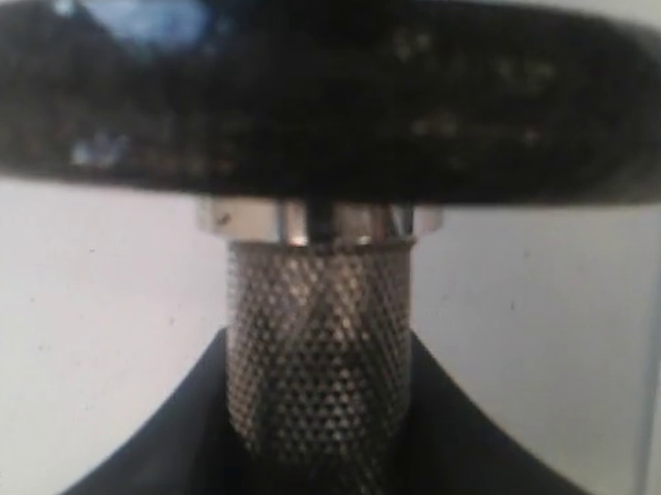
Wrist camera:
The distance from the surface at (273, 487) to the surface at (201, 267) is four inches.
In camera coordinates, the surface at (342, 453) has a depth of three inches.
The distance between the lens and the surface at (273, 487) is three inches.
